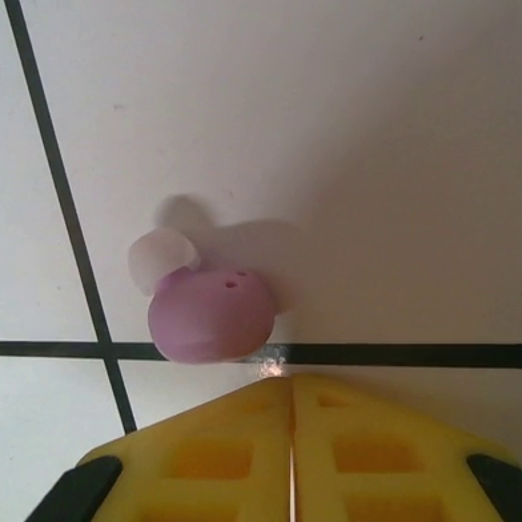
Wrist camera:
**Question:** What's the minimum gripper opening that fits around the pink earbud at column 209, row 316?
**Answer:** 1.9 cm

